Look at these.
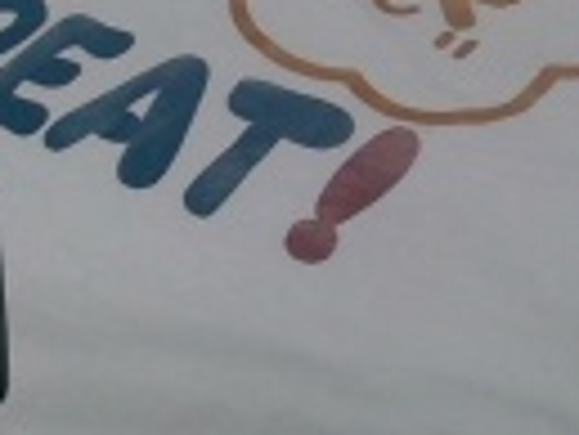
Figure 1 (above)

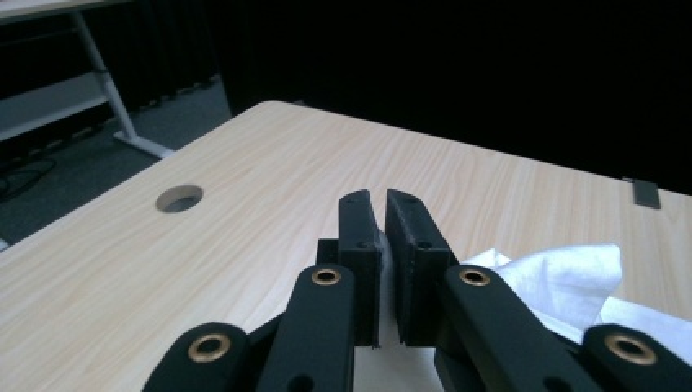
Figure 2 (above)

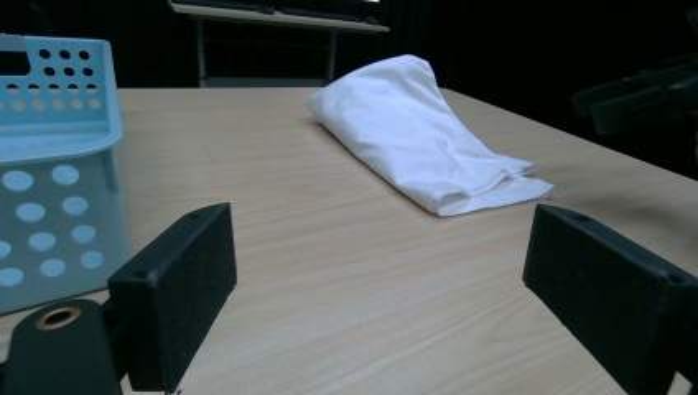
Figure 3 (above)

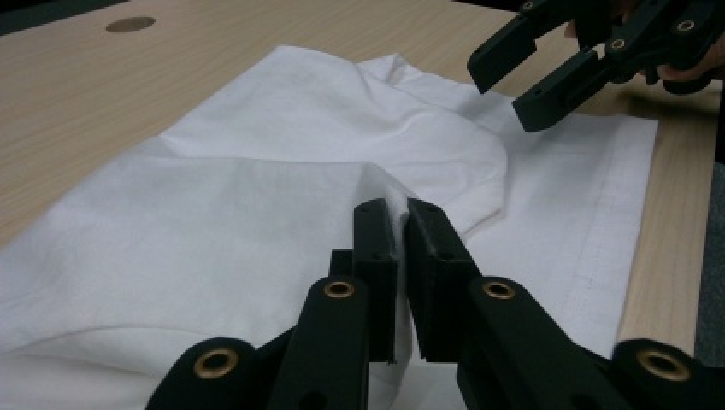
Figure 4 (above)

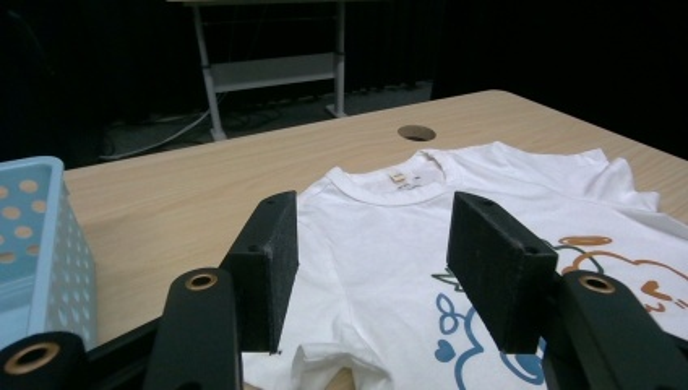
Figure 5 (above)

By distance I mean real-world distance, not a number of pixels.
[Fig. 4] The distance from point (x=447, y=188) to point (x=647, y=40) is 106 millimeters.
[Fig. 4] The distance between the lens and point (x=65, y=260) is 142 millimeters.
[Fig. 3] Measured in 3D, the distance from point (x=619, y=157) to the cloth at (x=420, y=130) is 297 millimeters.
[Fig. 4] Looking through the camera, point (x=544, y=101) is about 170 millimeters away.
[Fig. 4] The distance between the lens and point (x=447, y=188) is 199 millimeters.
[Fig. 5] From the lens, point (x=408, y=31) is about 2454 millimeters away.
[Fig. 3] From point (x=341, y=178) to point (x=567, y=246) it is 253 millimeters.
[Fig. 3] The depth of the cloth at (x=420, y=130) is 406 millimeters.
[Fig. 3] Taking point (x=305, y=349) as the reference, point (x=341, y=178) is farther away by 161 millimeters.
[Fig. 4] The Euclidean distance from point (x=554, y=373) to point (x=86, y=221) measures 186 millimeters.
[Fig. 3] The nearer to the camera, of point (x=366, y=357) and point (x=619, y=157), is point (x=366, y=357).
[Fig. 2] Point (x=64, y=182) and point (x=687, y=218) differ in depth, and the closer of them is point (x=687, y=218).
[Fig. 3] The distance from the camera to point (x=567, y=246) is 85 millimeters.
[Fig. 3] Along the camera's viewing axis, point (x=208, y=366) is 155 millimeters out.
